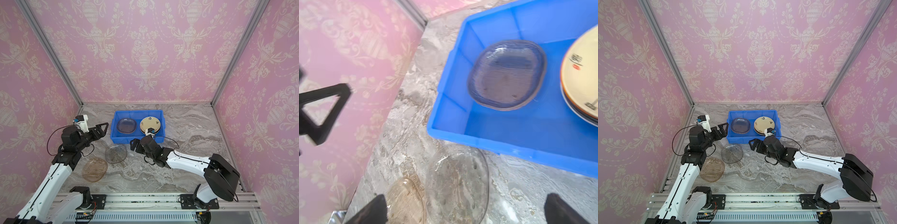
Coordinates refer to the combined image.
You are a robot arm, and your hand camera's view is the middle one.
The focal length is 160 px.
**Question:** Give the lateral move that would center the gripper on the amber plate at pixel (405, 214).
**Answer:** 13.1 centimeters to the left

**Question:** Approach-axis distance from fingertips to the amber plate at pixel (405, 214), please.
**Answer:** About 16.3 centimeters

